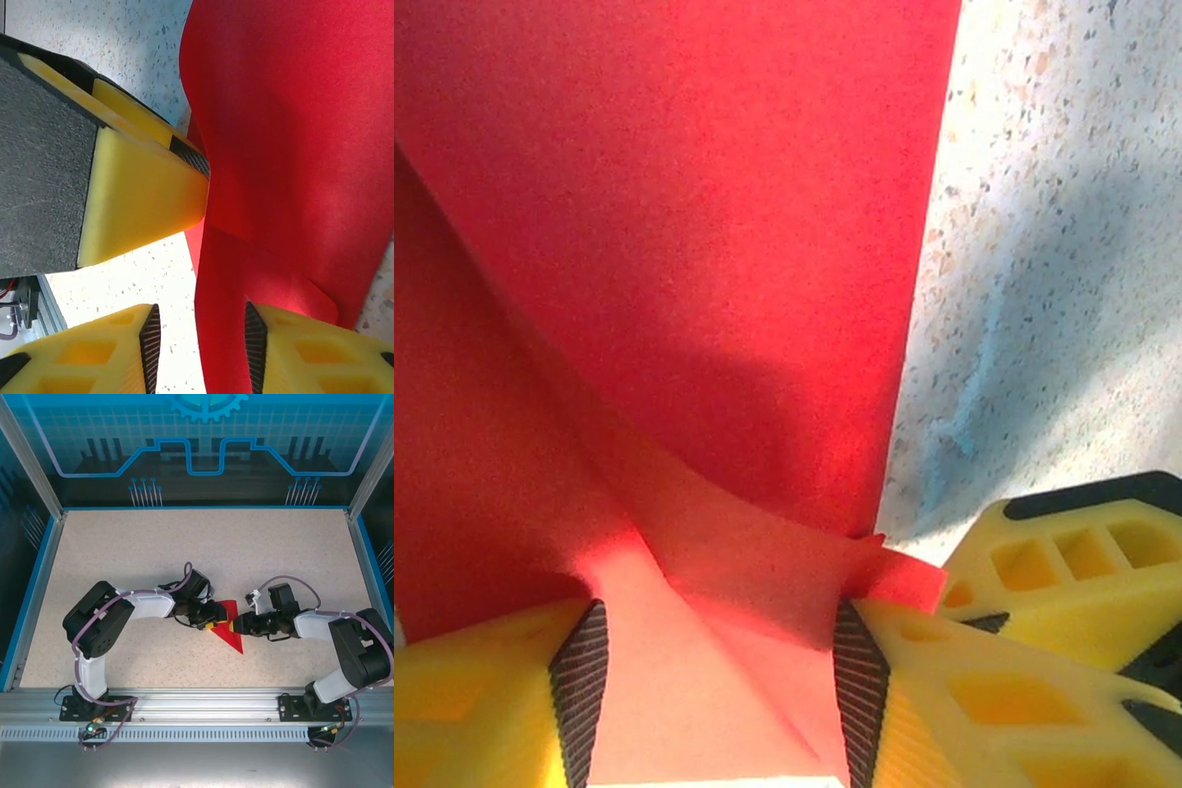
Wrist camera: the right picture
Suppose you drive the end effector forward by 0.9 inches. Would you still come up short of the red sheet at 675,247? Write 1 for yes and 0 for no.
0
